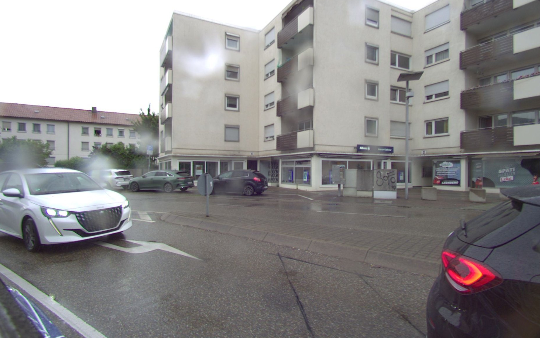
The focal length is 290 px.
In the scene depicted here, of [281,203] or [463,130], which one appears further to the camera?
[463,130]

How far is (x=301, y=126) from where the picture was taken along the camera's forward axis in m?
25.1

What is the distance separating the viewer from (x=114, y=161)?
36.5 m

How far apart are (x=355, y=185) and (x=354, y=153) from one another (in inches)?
240

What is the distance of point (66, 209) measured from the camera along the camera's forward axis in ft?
16.4

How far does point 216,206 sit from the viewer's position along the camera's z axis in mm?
12296

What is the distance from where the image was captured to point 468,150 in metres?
20.8

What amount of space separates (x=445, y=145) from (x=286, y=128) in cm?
1211

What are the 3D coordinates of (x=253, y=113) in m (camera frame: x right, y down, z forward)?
(-1.61, -5.16, 27.81)

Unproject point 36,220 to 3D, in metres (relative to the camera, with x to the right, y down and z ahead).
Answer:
(-3.97, 0.85, 4.90)

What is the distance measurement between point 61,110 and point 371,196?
58635mm

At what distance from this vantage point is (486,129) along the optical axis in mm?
21967

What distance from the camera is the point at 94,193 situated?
5932mm

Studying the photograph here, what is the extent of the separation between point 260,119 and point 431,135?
14.6m

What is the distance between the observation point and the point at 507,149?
61.5 feet

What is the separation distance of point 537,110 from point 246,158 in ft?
69.1

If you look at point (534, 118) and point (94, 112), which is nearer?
point (534, 118)

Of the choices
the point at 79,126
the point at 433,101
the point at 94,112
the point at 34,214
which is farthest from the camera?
the point at 94,112

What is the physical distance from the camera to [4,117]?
4531 centimetres

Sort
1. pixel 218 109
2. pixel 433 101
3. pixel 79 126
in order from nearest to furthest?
pixel 433 101 < pixel 218 109 < pixel 79 126

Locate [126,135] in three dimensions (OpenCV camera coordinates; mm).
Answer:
(-27000, -6047, 54296)

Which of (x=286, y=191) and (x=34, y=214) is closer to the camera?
(x=34, y=214)

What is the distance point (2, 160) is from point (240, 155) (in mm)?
26419
